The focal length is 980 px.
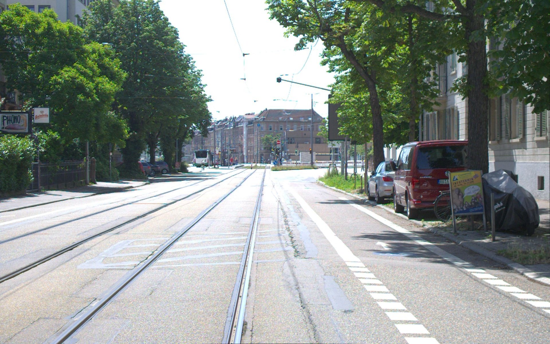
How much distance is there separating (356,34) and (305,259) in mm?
21189

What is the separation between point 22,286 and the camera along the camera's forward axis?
11.7 m

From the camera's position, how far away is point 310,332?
345 inches

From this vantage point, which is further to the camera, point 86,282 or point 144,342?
point 86,282

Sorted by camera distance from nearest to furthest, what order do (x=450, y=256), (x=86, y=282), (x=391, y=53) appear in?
(x=86, y=282) < (x=450, y=256) < (x=391, y=53)

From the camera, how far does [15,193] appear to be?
42.2 m

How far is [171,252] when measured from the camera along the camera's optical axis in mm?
16268

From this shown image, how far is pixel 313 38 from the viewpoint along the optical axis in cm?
3800

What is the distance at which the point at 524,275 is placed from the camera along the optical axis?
14264 millimetres

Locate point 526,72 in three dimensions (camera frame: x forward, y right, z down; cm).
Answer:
(1515, 391, -147)

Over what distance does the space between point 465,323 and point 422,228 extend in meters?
14.4

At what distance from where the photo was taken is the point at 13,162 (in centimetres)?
4159

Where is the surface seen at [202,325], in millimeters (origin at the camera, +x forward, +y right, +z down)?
(9015, -651, 1434)

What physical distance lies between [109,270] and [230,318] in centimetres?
434

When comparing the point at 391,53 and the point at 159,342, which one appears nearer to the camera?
the point at 159,342

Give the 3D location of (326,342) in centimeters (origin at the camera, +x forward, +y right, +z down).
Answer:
(821, 44, 145)

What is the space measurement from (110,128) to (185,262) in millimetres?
41628

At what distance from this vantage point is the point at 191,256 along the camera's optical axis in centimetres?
1562

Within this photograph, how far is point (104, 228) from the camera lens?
72.3ft

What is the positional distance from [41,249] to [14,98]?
140ft

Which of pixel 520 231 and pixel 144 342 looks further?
pixel 520 231

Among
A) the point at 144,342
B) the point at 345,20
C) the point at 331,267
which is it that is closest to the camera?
the point at 144,342

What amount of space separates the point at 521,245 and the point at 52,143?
37.0 metres
